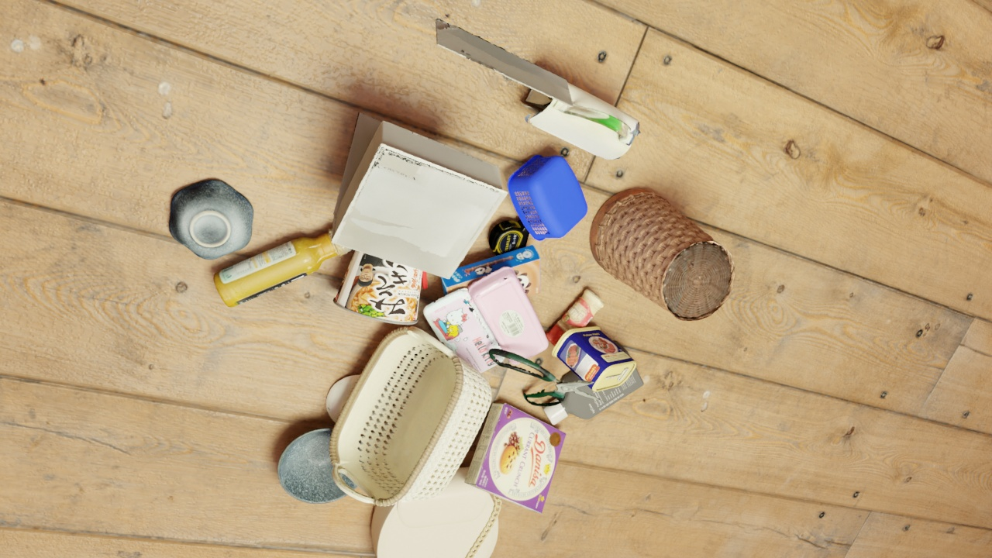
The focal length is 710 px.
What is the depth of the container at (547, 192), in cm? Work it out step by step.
Edge pixels: (527, 160), (567, 233)
Physical size ≈ 12.3 cm
Size in the image = √((567 - 527)² + (233 - 160)²) = 83 px
Distance from the camera = focal length × physical size / size in the image = 710 × 12.3 / 83 = 105.2 cm
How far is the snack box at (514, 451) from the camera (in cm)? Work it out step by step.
Edge pixels: (533, 415), (502, 499)
Physical size ≈ 15.0 cm
Size in the image = √((533 - 502)² + (499 - 415)²) = 90 px
Distance from the camera = focal length × physical size / size in the image = 710 × 15.0 / 90 = 118.3 cm
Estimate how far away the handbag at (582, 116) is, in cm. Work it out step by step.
Edge pixels: (544, 96), (632, 143)
Physical size ≈ 13.7 cm
Size in the image = √((632 - 544)² + (143 - 96)²) = 100 px
Distance from the camera = focal length × physical size / size in the image = 710 × 13.7 / 100 = 97.3 cm
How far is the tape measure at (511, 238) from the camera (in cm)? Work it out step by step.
Edge pixels: (489, 244), (528, 232)
Physical size ≈ 6.3 cm
Size in the image = √((528 - 489)² + (244 - 232)²) = 41 px
Distance from the camera = focal length × physical size / size in the image = 710 × 6.3 / 41 = 109.1 cm
